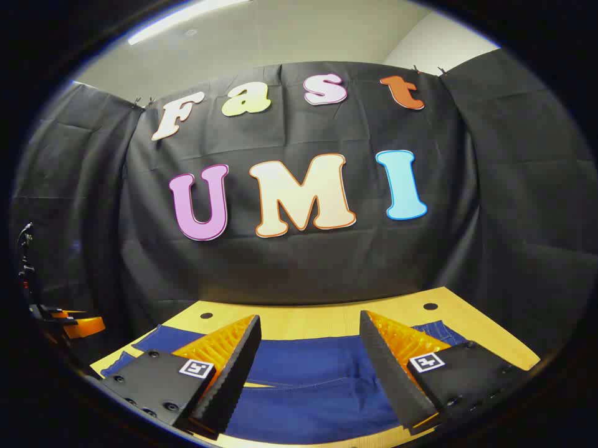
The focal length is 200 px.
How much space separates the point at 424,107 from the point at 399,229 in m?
0.685

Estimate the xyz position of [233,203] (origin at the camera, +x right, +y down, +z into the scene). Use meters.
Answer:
(-0.246, -0.087, 0.723)

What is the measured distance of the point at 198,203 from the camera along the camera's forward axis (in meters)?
0.739

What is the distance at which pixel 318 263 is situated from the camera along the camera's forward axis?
2.266ft

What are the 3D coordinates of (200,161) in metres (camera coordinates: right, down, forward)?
(-0.425, -0.305, 0.743)

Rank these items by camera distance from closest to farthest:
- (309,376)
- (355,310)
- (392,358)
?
(392,358) → (309,376) → (355,310)

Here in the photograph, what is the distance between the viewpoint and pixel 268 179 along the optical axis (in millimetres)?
701

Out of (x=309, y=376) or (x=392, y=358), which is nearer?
(x=392, y=358)

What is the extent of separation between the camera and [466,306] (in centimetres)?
44.4

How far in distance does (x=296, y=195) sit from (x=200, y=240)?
0.434m

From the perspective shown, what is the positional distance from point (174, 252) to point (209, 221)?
0.249 meters

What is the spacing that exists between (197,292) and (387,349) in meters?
0.872

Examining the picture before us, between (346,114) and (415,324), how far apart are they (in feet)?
2.932

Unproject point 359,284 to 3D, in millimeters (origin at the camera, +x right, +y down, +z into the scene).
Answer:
(221, 252, 683)

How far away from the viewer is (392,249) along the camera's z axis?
666 mm

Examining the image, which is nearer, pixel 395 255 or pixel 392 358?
pixel 392 358

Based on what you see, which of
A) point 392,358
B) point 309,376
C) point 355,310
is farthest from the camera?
point 355,310

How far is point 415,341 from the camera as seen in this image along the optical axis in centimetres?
8.9

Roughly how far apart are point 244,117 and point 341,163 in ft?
1.640

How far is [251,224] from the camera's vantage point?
0.714 metres

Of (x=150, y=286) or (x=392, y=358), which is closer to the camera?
(x=392, y=358)

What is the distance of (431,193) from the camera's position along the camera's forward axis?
0.646m

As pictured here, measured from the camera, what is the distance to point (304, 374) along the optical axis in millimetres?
331
